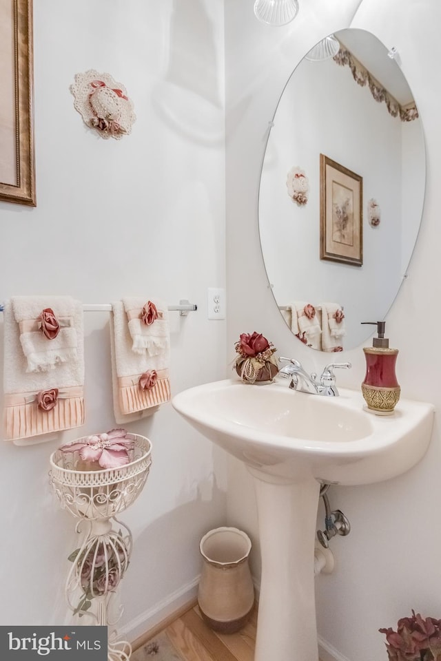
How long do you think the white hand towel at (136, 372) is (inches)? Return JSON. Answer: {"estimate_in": 11.6}
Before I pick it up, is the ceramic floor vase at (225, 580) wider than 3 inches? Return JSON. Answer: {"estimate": true}
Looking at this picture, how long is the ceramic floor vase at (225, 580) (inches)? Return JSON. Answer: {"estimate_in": 11.8}
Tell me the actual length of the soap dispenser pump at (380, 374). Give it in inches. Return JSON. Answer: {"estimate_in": 7.6}
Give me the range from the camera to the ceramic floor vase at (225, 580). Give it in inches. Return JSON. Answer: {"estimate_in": 44.4}
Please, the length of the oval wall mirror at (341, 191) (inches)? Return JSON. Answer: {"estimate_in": 31.3}
